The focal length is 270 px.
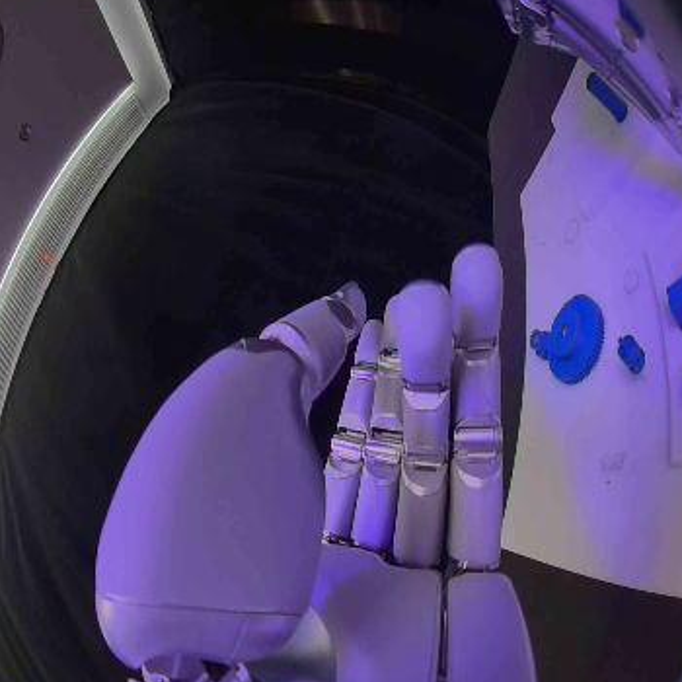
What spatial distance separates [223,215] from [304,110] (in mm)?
517

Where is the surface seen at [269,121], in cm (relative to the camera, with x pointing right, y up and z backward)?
(-25.7, 72.0, -93.7)

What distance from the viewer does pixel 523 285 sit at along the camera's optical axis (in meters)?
0.307

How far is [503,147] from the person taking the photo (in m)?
0.454

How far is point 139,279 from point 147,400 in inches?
13.85

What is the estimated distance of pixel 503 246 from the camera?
376 millimetres

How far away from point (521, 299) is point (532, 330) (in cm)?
5.5

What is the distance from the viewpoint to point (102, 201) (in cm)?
87.7

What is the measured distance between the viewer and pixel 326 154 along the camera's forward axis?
2.827 ft

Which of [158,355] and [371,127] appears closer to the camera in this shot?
[158,355]

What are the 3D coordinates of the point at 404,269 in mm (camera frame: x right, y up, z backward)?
(174, 157, -725)

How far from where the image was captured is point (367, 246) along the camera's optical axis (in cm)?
74.5

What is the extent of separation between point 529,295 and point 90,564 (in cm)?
113.3

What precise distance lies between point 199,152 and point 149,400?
815 millimetres

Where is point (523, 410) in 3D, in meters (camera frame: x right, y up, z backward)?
(0.200, -0.052, -0.253)

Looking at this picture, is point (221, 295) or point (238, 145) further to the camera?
point (238, 145)

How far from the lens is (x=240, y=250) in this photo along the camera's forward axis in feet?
2.430

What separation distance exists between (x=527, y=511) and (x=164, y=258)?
99.0 cm

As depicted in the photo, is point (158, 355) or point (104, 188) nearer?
point (158, 355)

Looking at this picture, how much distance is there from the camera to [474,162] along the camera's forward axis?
2.834ft

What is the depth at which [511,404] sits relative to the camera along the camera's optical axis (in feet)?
0.898
